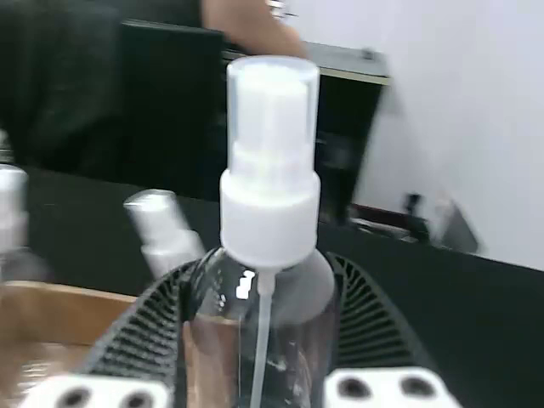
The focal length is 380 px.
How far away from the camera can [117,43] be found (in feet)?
1.856

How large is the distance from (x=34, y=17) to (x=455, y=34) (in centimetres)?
112.0

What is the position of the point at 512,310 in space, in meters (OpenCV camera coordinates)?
(0.219, 0.098, 0.345)

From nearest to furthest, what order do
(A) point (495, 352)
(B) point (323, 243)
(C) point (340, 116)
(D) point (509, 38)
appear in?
1. (A) point (495, 352)
2. (B) point (323, 243)
3. (D) point (509, 38)
4. (C) point (340, 116)

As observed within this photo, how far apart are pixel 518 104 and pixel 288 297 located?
3.202 feet

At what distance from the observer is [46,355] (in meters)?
0.253

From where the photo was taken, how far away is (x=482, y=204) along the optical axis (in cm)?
97.6

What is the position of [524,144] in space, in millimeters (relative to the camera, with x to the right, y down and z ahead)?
(553, -121, 830)

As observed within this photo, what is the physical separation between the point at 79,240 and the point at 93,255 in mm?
26

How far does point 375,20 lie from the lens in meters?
1.432

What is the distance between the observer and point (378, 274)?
36.0 centimetres

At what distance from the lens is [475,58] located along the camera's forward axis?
105.4 centimetres

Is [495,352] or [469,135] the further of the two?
[469,135]

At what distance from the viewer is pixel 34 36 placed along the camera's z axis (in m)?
0.541

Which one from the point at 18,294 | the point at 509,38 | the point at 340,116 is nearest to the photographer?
the point at 18,294

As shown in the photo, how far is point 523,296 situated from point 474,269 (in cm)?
4.6

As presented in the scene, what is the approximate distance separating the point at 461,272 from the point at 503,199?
2.063 ft

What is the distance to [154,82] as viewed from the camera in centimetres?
60.9

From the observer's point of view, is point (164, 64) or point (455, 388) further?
point (164, 64)

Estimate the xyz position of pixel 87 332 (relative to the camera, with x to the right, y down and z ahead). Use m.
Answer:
(-0.123, 0.090, 0.264)

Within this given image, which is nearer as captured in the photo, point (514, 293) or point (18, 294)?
point (18, 294)

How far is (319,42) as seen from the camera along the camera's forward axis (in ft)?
5.153

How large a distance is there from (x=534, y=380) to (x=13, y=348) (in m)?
0.366
